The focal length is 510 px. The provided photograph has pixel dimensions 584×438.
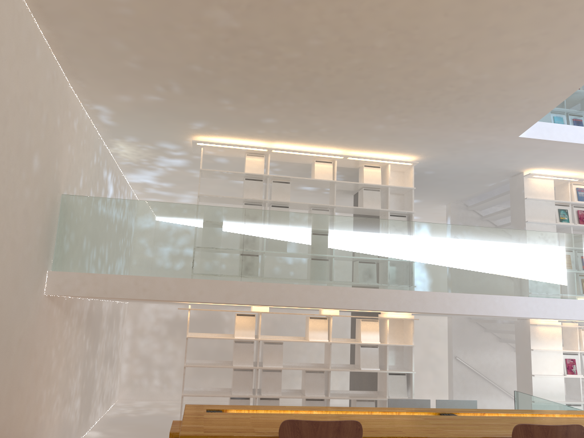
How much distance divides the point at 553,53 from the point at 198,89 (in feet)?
10.6

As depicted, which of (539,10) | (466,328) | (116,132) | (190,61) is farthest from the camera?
(466,328)

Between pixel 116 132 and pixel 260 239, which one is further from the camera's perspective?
pixel 116 132

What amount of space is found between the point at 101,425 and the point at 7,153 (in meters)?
5.28

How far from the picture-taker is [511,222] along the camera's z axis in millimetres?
7372

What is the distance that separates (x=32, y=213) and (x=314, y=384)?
3.79 meters

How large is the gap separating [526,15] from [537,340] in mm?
4586

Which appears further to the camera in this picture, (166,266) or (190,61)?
(166,266)

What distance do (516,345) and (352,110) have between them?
418cm

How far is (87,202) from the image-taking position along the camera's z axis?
5036 mm

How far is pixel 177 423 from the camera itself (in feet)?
16.8

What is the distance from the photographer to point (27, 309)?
4.29 m

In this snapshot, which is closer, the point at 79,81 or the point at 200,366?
the point at 79,81

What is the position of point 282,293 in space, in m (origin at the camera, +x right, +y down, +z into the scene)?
(-0.10, 0.76, 5.10)

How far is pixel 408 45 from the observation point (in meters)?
4.23

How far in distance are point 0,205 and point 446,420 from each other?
3280 millimetres

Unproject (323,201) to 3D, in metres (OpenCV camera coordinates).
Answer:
(0.61, -0.33, 9.68)

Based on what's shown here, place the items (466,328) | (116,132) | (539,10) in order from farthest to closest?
(466,328) → (116,132) → (539,10)

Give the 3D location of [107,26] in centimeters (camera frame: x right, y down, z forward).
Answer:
(-148, -155, 407)

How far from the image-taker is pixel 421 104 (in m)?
5.19

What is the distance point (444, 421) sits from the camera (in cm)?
285

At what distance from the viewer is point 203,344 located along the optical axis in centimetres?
1001

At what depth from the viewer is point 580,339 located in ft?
22.7
